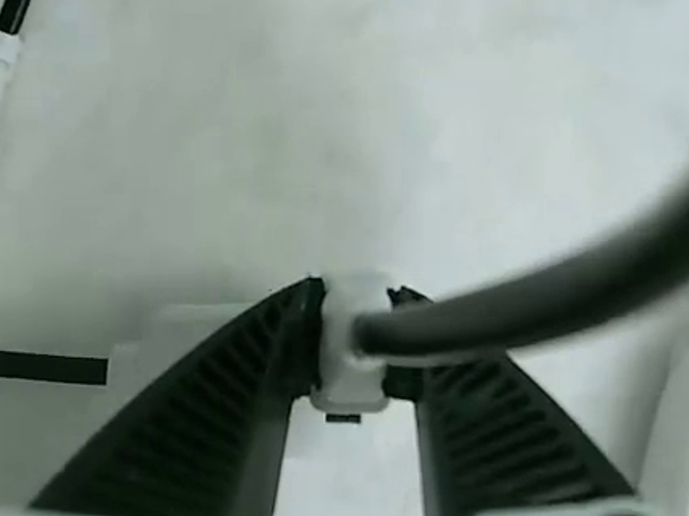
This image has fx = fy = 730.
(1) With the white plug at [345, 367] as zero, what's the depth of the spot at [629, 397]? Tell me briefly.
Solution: Roughly 4.3 cm farther from the camera.
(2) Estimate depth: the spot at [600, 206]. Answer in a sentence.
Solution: That's 16.6 cm.
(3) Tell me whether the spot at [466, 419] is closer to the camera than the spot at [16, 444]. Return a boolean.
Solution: True
